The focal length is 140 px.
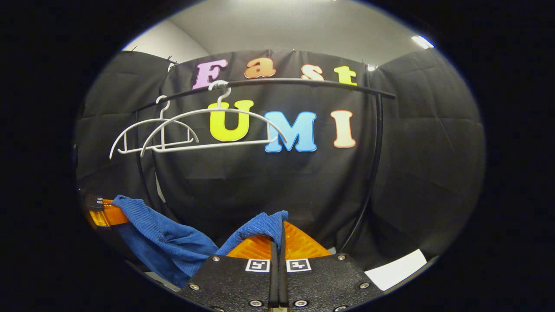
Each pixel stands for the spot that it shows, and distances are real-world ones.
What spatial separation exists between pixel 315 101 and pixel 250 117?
466 millimetres

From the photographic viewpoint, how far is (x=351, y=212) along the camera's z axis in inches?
38.12

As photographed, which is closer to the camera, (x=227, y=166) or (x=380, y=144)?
(x=380, y=144)

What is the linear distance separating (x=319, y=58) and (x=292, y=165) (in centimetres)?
100.7

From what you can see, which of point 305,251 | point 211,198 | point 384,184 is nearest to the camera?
point 305,251

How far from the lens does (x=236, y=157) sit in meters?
0.84

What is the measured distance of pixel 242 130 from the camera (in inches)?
34.01

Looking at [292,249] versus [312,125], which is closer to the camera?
[292,249]

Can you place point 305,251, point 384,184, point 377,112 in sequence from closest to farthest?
point 305,251 → point 377,112 → point 384,184

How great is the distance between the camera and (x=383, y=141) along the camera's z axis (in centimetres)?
74.3

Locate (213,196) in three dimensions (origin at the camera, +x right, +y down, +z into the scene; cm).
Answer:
(-44.1, 28.8, 84.5)

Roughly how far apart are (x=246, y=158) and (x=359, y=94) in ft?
3.31

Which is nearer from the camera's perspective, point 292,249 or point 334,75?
point 292,249

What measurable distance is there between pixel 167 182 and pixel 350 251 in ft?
5.53

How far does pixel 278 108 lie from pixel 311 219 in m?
0.95

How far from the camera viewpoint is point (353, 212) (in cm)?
96.6

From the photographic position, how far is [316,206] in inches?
36.80

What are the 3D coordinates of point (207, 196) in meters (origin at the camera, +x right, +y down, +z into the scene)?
(-0.492, 0.292, 0.839)

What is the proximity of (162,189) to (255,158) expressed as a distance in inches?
33.22

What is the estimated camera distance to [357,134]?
0.88 meters

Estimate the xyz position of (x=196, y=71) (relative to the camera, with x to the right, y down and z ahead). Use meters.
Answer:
(-0.650, -0.789, 0.736)

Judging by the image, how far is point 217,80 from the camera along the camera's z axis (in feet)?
2.56

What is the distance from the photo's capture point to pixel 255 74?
2.625 ft
